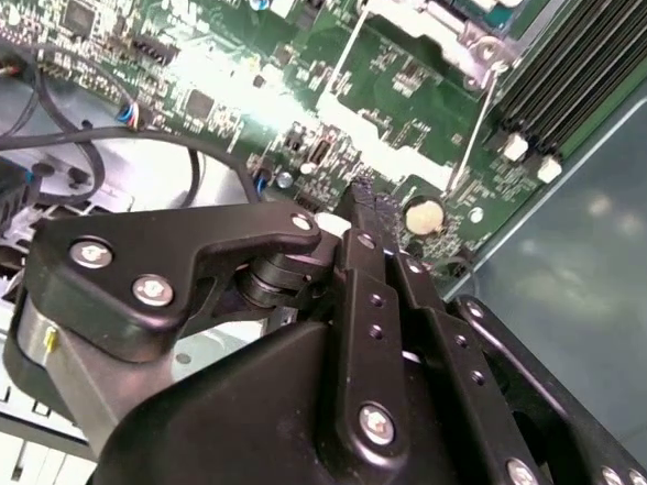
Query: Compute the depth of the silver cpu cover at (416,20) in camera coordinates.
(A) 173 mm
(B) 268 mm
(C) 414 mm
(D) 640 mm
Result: A
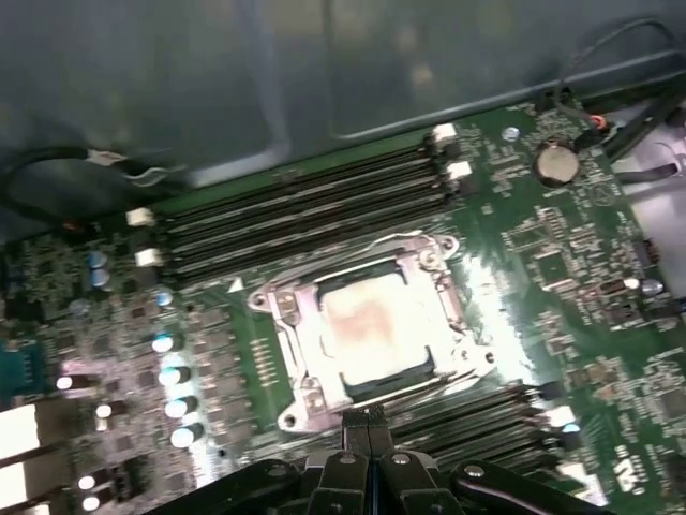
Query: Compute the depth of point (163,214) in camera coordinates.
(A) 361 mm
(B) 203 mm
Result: B
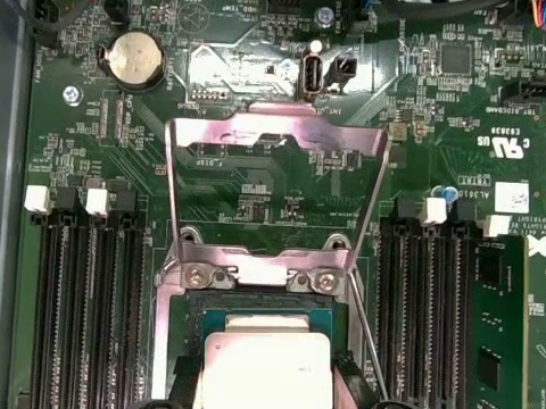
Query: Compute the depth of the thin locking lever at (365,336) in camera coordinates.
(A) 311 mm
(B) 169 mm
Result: B
